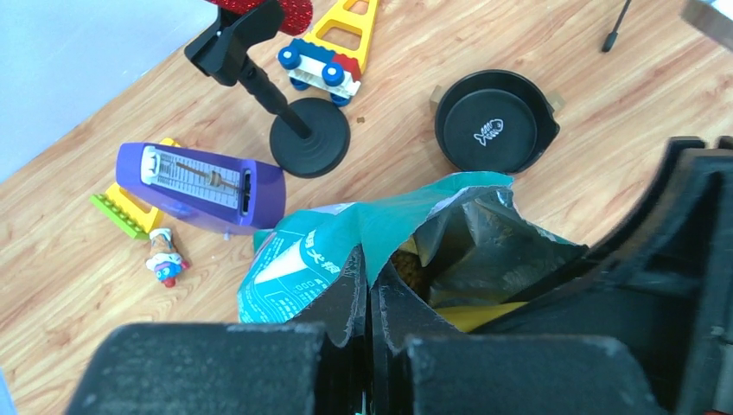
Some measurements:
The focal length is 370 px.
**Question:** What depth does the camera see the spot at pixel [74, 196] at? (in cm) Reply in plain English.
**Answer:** The distance between the camera and the spot at pixel [74, 196] comes out to 55.8 centimeters.

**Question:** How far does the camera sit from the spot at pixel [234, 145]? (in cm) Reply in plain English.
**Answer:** The spot at pixel [234, 145] is at a depth of 52.5 centimeters.

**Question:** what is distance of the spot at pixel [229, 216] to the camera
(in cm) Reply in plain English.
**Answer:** The range from the camera to the spot at pixel [229, 216] is 42.3 centimeters.

